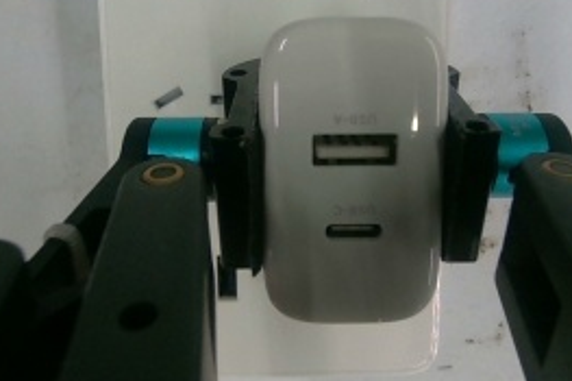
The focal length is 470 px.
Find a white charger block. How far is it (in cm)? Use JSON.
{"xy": [353, 160], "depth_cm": 8.5}
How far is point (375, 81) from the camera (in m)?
0.084
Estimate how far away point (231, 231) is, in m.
0.088
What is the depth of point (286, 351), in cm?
12.6
